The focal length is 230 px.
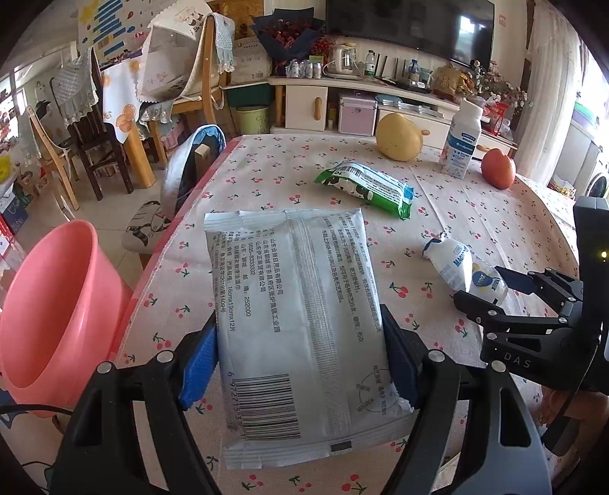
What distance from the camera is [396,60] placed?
1.094 metres

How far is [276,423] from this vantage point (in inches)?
2.94

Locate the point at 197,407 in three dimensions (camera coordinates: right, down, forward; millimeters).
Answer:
(-69, 106, 118)

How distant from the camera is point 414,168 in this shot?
33.0cm

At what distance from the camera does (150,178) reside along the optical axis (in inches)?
43.90

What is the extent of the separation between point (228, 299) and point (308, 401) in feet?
0.189

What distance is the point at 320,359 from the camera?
89 mm

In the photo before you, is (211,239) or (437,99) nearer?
(211,239)

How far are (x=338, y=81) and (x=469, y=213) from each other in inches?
46.61

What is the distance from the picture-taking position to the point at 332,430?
73 mm

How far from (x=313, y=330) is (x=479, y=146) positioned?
1.762 m

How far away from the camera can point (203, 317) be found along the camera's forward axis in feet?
0.539

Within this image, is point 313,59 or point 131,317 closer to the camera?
point 131,317

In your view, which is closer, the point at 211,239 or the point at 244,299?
the point at 244,299

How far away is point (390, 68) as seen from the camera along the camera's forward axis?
1148mm

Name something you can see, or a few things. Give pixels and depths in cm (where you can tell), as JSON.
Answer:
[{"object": "pouch", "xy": [457, 262], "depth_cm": 17.4}, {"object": "pink bucket", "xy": [50, 312]}, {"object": "grey wipes packet", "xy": [301, 316], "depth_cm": 9.8}]

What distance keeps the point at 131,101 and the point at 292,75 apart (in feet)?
2.887

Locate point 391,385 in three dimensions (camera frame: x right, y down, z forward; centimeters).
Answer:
(3.8, 5.8, 8.2)
